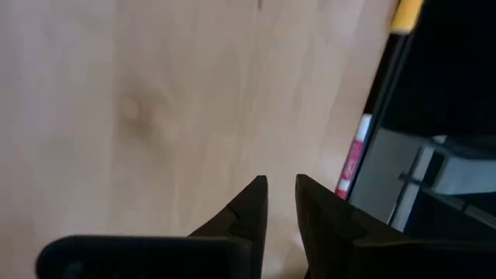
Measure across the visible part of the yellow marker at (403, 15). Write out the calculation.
Physical span ≈ 2.4 cm
Opposite edges: (394, 12), (417, 20)
Span in pixels = sqrt((417 - 394)^2 + (20 - 12)^2) = 24 px
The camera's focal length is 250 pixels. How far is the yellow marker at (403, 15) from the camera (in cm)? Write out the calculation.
Depth = focal length * physical span / span in pixels = 250 * 2.4 / 24 = 25.0 cm
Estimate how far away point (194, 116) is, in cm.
20.6
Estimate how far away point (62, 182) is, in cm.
17.9
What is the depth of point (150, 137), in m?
0.196
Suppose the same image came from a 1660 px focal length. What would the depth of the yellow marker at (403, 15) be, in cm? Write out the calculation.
Depth = focal length * physical span / span in pixels = 1660 * 2.4 / 24 = 166.0 cm
